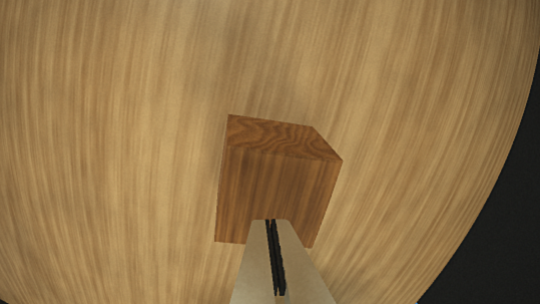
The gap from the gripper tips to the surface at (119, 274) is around one hundred fifty-two millimetres.
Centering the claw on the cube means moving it two millimetres to the right and thirteen millimetres up.
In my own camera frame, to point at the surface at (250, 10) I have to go up.
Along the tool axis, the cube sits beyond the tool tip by eleven millimetres.
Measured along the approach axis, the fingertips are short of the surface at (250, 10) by fifty-five millimetres.
